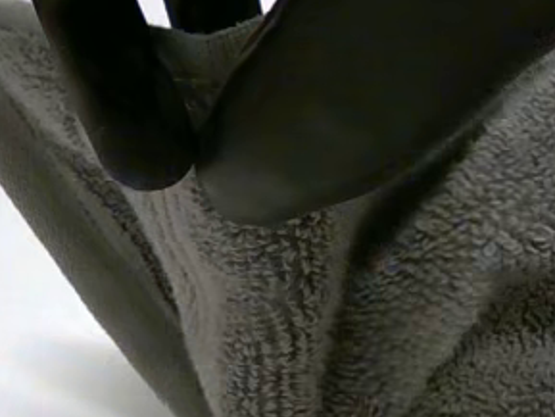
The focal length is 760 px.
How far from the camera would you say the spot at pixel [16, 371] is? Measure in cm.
34
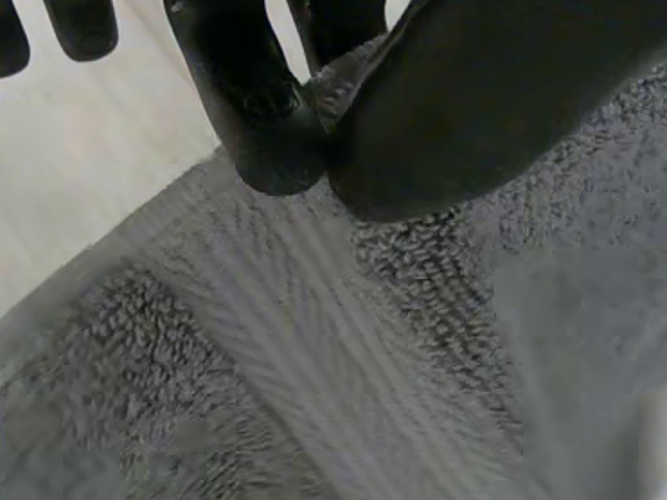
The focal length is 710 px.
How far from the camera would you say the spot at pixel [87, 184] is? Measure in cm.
63
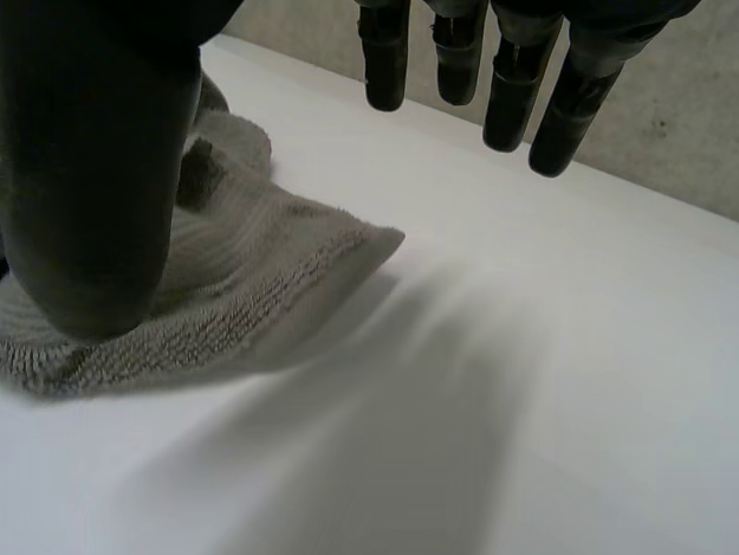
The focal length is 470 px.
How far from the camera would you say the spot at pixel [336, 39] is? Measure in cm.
76
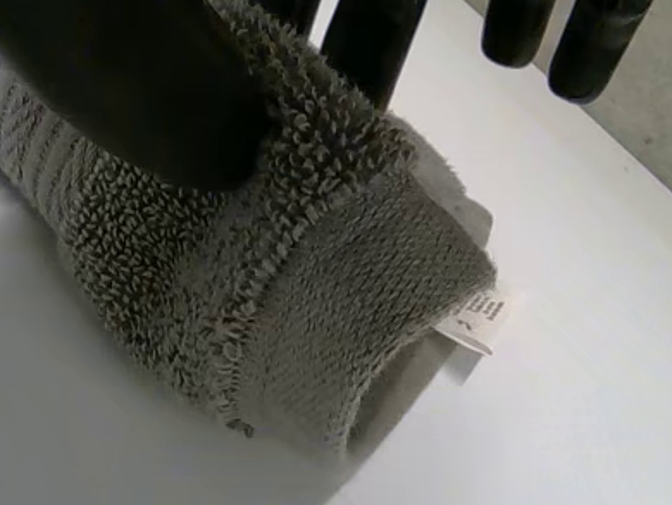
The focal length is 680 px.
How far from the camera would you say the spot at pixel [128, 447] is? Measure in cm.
12
